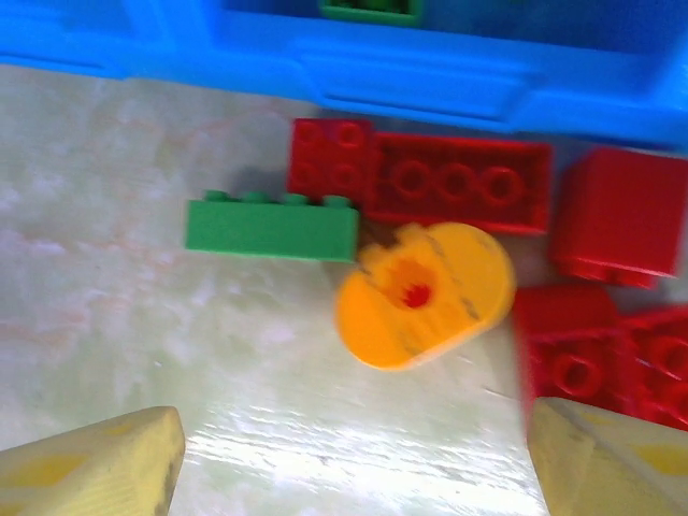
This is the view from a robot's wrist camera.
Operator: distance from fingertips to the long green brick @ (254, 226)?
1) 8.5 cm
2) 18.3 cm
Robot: 1
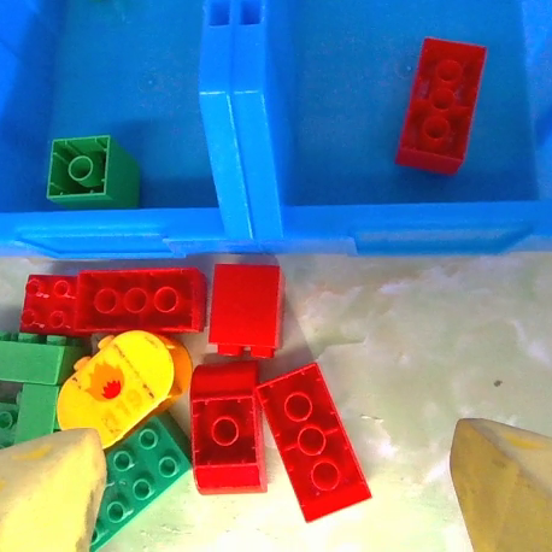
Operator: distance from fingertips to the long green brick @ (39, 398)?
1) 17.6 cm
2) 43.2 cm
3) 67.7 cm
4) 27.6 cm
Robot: 1
